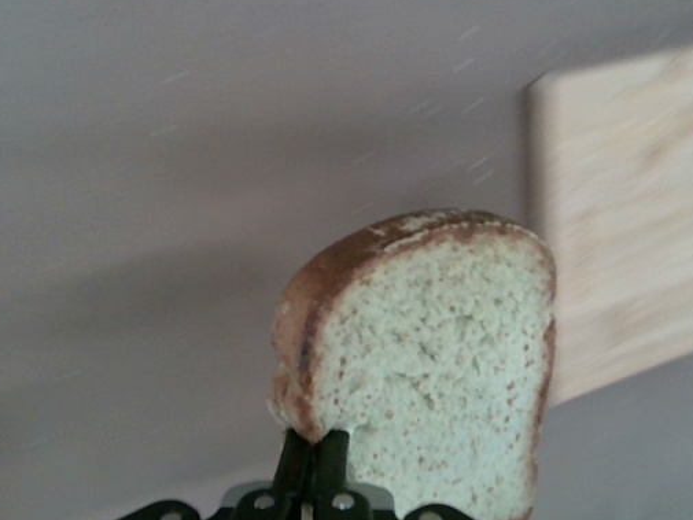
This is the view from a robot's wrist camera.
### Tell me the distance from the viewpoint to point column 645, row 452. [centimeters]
The camera is 46.9 cm from point column 645, row 452.

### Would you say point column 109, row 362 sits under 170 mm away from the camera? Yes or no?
No

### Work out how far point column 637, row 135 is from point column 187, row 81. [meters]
It comes to 0.276 m.

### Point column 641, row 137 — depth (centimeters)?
Estimated at 34.0 cm.

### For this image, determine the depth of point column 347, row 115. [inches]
Around 11.5 in.

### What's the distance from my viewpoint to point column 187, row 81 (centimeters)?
Depth: 26.3 cm.

